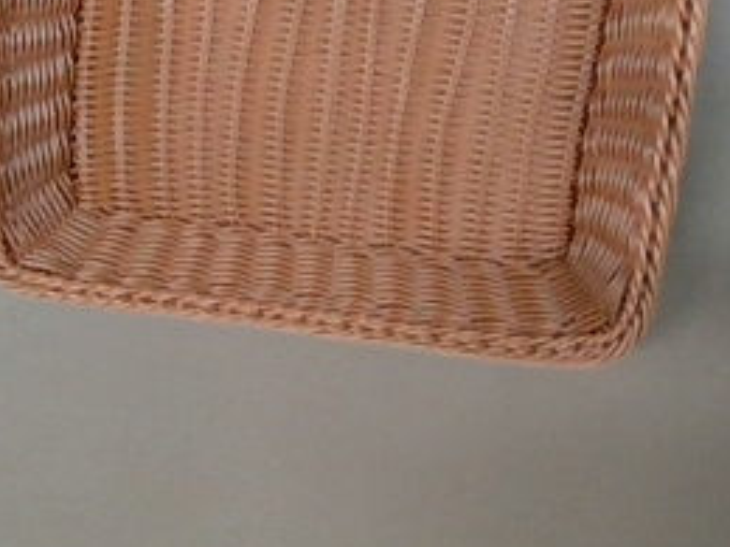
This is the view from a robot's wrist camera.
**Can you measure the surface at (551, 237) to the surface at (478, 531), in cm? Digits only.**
17.9

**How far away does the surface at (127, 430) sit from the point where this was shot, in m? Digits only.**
0.629

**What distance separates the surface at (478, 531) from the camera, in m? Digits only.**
0.638

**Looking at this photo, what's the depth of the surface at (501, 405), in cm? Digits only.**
61.8

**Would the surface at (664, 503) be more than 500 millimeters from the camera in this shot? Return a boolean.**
true

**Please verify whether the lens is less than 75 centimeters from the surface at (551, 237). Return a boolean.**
true

